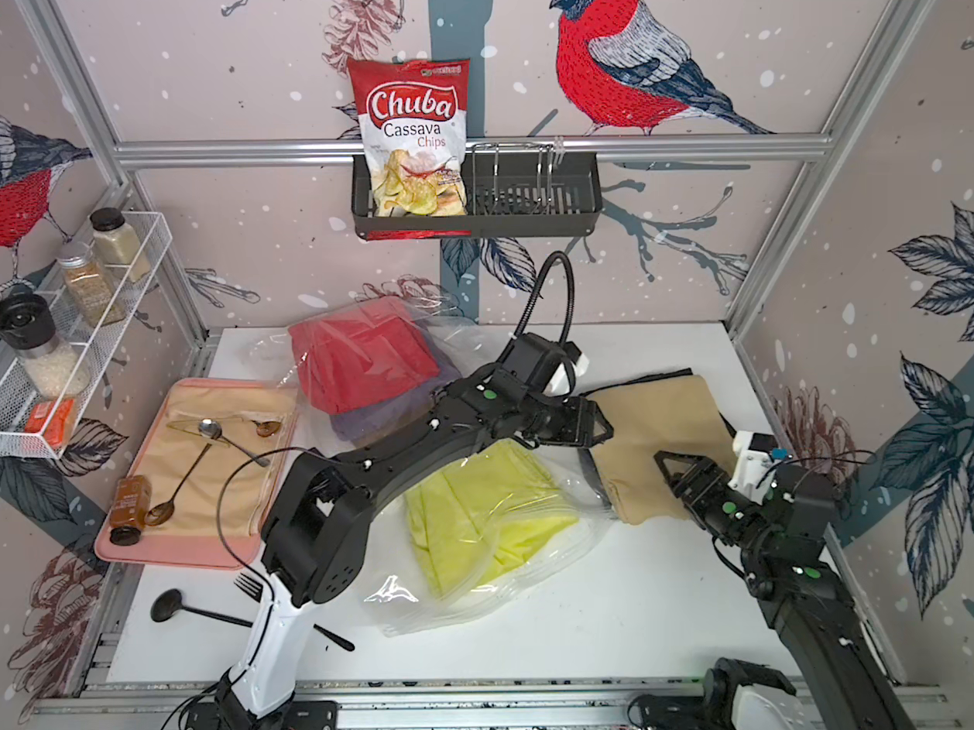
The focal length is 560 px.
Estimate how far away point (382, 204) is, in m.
0.890
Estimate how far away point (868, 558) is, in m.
0.909
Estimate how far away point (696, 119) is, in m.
0.950
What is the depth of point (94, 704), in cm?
77.7
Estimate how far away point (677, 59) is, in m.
0.879
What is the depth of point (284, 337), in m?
1.138
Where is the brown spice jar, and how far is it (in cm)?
(90, 287), 75.9 cm
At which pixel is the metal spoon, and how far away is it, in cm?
(209, 427), 104.6 cm
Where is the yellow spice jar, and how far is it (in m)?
(117, 245), 0.822 m
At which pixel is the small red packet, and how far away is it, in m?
(50, 419), 0.646 m
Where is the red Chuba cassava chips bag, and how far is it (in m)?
(413, 113), 0.833 m
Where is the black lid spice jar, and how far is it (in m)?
(24, 323), 0.648 m
